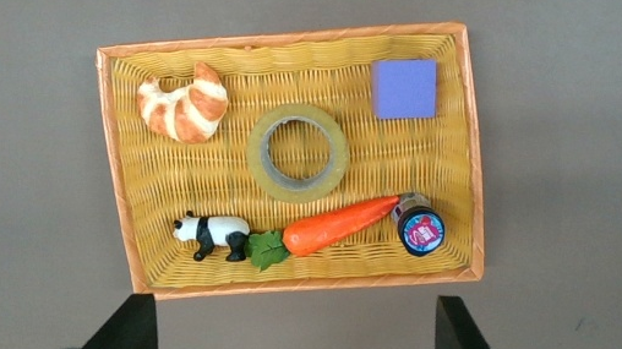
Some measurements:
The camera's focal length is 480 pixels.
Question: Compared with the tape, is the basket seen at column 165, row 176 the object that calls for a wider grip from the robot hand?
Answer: yes

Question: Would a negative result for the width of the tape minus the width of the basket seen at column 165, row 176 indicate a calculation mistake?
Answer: no

